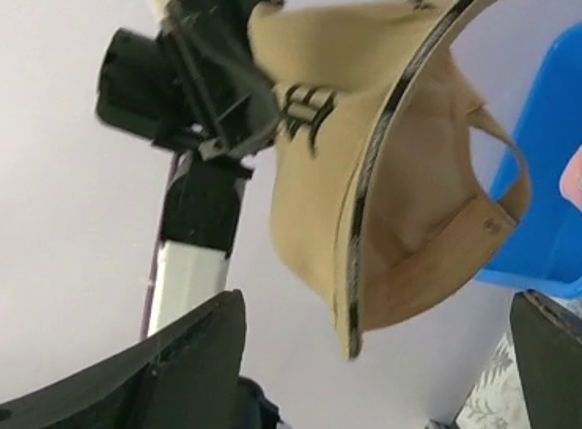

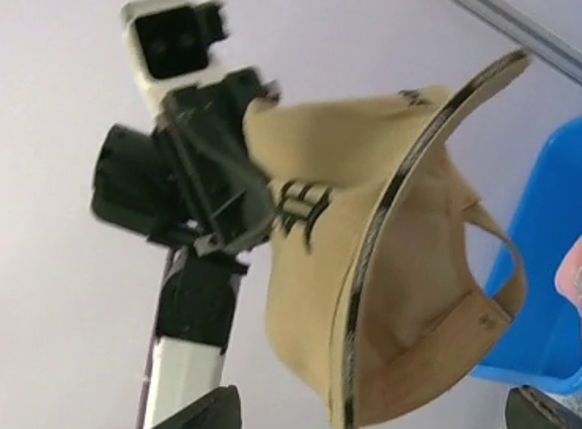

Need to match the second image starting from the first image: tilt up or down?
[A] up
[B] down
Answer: [A] up
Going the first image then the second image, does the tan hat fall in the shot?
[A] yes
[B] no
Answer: [A] yes
